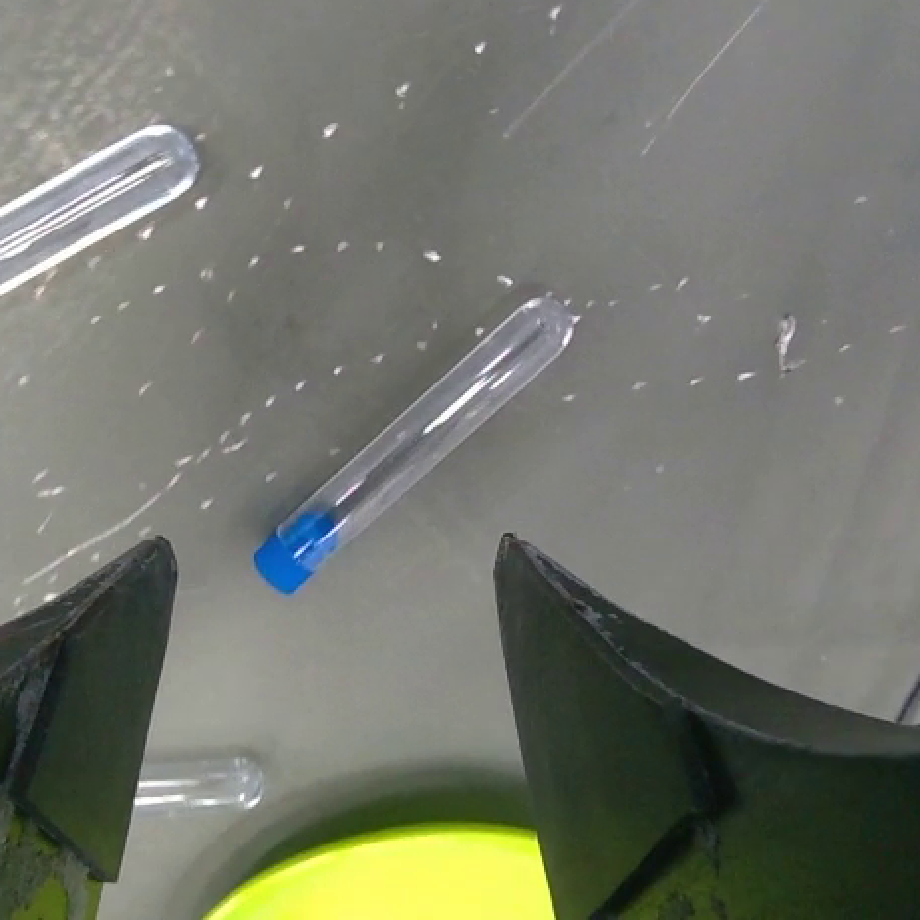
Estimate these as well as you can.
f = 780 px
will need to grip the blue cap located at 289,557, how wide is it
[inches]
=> 0.4 in
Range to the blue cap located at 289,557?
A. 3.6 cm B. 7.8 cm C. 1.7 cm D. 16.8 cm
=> D.
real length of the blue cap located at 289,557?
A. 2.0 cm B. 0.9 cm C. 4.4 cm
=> A.
